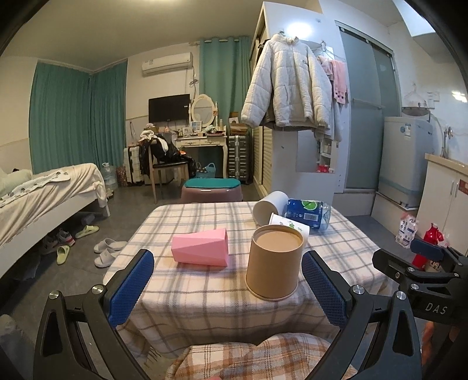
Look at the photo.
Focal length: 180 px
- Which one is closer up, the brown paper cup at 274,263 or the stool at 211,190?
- the brown paper cup
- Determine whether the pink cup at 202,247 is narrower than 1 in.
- no
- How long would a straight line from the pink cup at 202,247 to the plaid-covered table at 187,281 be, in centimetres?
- 6.4 cm
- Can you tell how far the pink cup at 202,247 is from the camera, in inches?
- 11.5 in
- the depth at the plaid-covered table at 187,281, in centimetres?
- 27.6 cm
